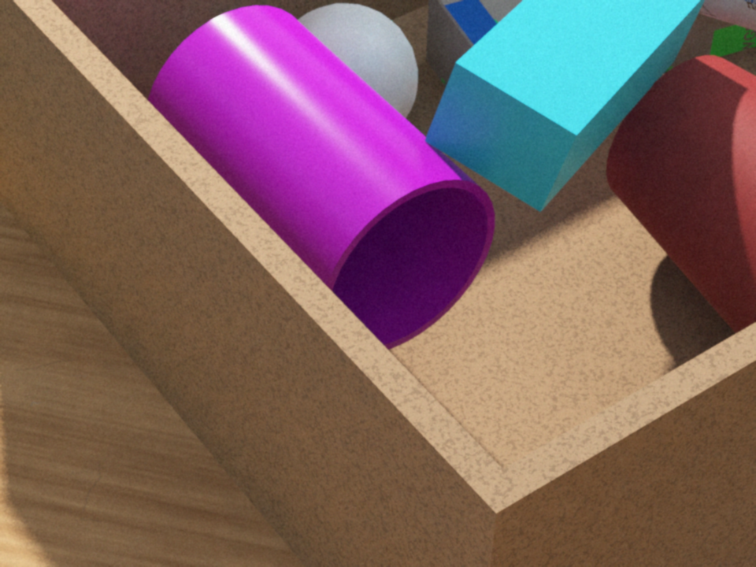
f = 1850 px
From where the picture was taken, the block seen at x=554, y=87 is about 56.1cm away.
The 3D distance between the mug seen at x=329, y=168 and the block seen at x=554, y=87 comes to 7.3cm.
The range from the camera to the mug seen at x=329, y=168 is 56.2cm.
The camera depth at the spot at x=212, y=373 is 57.6cm.
From where the picture was taken, the spot at x=424, y=126 is about 72.3cm away.
The straight-line distance between the spot at x=342, y=535 and the spot at x=35, y=531 is 11.0cm.
